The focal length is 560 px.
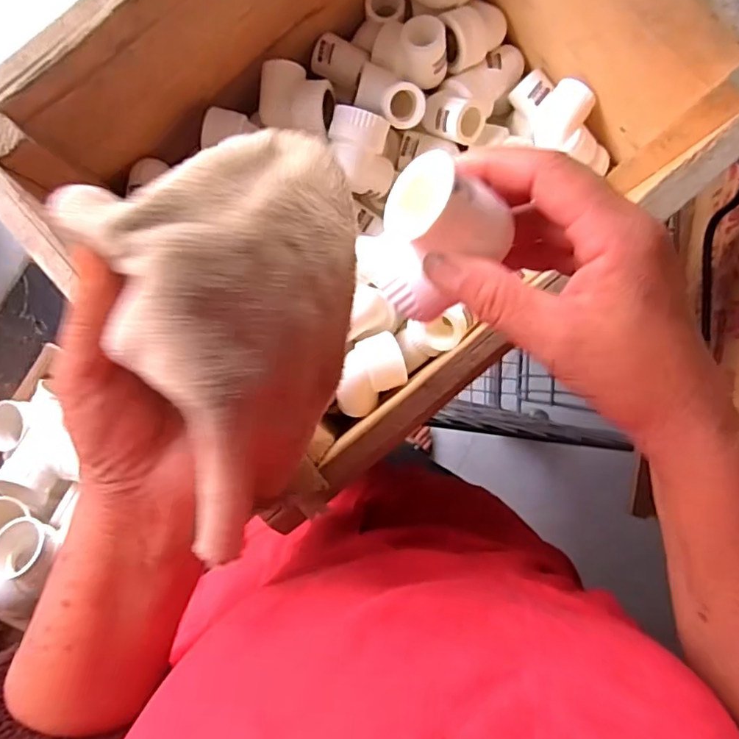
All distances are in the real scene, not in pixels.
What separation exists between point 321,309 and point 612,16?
320 millimetres

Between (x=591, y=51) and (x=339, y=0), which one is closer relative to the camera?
(x=591, y=51)

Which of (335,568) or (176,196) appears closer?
(176,196)

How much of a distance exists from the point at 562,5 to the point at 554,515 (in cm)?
110.7

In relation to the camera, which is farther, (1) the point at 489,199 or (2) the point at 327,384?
(2) the point at 327,384

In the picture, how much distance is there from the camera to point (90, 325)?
0.671 feet

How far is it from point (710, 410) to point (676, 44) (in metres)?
0.276

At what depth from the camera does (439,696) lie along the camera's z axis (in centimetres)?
21.1

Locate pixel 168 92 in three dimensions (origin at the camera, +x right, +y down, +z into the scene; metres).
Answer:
(-0.144, -0.199, 0.398)

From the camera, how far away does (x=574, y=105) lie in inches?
17.46

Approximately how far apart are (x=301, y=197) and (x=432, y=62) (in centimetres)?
28.8

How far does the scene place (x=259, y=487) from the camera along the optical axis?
26.4 cm

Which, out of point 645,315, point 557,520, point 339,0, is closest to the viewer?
point 645,315

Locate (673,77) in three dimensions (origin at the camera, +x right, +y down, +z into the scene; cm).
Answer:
(20.6, -19.7, 36.8)

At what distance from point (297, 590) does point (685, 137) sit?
0.371m

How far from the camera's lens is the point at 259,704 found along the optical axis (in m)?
0.213

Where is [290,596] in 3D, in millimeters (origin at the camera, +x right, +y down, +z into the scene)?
(-35, 101, 252)

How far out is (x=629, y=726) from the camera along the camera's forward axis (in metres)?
0.204

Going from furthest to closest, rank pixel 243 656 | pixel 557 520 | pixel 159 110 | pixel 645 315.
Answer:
1. pixel 557 520
2. pixel 159 110
3. pixel 243 656
4. pixel 645 315

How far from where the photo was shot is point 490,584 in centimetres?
28.5

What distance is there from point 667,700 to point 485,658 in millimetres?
72

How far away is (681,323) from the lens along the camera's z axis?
0.203 metres

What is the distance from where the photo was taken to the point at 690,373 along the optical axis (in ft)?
0.663
